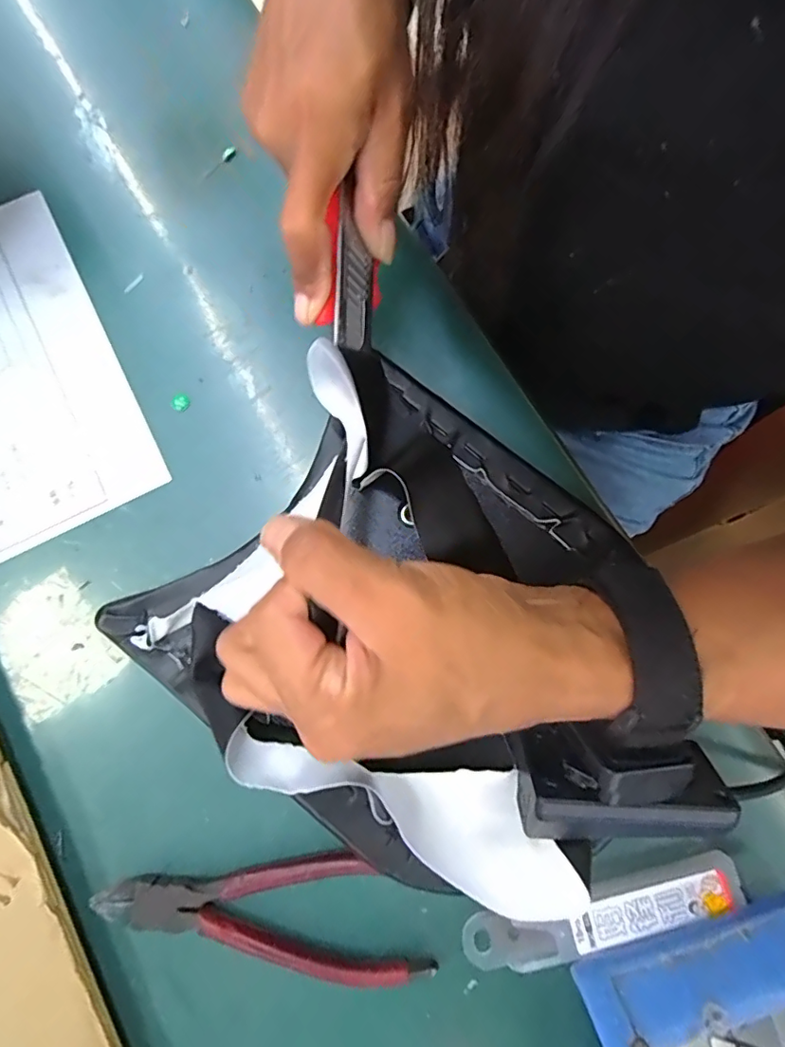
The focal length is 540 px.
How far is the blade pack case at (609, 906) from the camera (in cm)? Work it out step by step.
Edges: (463, 953), (739, 881)
Physical span across the line of sight ≈ 13.0 cm
Span in the image = √((739 - 463)² + (953 - 881)²) = 285 px
Distance = focal length × physical span / span in the image = 540 × 13.0 / 285 = 24.6 cm
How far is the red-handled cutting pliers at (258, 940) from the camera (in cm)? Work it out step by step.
Edges: (117, 884), (437, 971)
Physical span across the line of sight ≈ 15.0 cm
Span in the image = √((437 - 117)² + (971 - 884)²) = 332 px
Distance = focal length × physical span / span in the image = 540 × 15.0 / 332 = 24.4 cm
